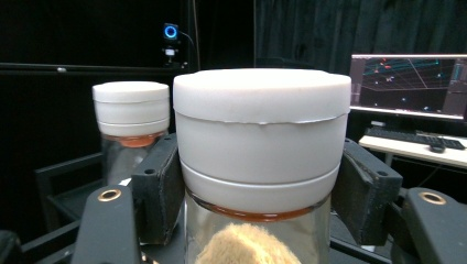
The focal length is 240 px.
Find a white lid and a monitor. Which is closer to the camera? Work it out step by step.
White lid: at (248, 96), depth ≈ 5.5 cm
Monitor: at (408, 85), depth ≈ 140.3 cm
Compare the depths: 5.5 < 140.3
Closer: white lid
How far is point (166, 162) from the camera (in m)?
0.074
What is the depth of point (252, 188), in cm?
6.2
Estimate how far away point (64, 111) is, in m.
0.879
